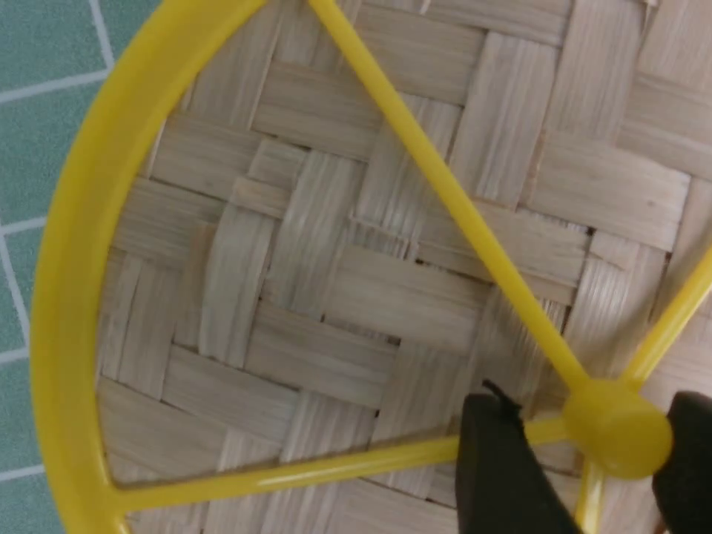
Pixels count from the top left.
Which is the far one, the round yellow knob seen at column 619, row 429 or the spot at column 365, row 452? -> That would be the spot at column 365, row 452.
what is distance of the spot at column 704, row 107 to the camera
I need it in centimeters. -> That's 13.6 cm.
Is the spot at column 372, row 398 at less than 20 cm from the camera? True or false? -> True
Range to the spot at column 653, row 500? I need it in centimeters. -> 11.5 cm.
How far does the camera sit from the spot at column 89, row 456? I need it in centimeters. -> 14.6 cm, roughly.
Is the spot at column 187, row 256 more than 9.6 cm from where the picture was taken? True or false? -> True
